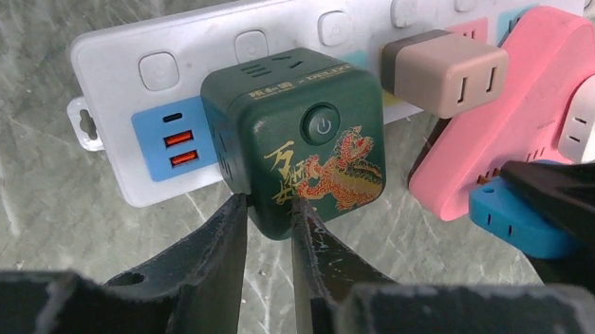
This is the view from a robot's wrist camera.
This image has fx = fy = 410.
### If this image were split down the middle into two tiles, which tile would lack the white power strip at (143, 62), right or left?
right

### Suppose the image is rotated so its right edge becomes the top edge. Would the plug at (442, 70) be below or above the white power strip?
above

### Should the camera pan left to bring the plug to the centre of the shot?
no

